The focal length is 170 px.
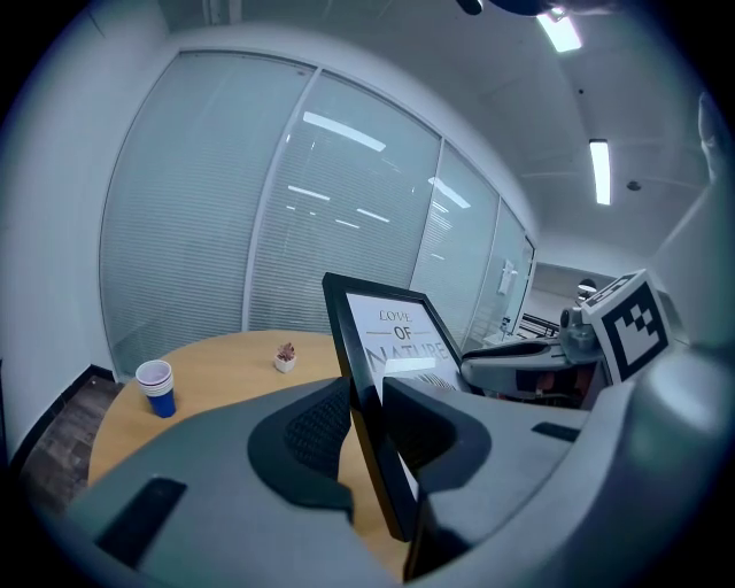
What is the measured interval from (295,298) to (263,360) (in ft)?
1.80

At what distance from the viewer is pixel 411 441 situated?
70 mm

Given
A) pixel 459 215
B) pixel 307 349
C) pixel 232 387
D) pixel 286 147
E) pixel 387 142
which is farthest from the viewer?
pixel 459 215

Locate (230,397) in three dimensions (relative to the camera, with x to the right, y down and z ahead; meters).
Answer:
(-0.334, 0.253, 0.318)

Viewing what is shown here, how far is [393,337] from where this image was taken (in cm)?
14.0

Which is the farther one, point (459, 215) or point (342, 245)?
point (459, 215)

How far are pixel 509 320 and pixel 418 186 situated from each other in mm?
1463

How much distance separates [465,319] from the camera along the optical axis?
1.83m

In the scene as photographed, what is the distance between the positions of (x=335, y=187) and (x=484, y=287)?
6.342 feet

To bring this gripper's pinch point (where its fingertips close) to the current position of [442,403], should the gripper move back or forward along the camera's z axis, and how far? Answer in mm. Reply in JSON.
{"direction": "back", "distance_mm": 46}

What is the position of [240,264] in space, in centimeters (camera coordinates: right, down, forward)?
(-69.9, -16.3, 82.1)

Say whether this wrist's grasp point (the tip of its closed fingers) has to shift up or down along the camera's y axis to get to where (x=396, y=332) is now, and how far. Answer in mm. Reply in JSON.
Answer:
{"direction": "up", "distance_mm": 21}

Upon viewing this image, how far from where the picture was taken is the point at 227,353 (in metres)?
0.47

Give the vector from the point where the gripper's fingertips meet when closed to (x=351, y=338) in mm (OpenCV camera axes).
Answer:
(-19, -21, 13)

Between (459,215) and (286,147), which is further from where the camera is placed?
(459,215)

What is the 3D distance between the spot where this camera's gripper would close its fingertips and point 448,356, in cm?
9.6

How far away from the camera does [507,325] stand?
4.361 feet

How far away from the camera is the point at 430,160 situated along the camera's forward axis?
116.6 centimetres

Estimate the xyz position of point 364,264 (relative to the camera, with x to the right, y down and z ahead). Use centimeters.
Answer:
(-2.0, -20.0, 115.5)

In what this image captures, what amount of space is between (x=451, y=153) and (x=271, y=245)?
171.2cm

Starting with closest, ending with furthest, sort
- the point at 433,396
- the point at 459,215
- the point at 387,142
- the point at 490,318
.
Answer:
the point at 433,396, the point at 387,142, the point at 459,215, the point at 490,318

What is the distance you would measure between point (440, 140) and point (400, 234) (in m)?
1.00

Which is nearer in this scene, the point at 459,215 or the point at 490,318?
the point at 459,215

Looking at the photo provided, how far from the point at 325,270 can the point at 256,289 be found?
1.399 ft

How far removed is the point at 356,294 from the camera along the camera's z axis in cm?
14.8

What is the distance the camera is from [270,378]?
0.44 m

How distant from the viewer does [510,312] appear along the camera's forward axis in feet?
8.16
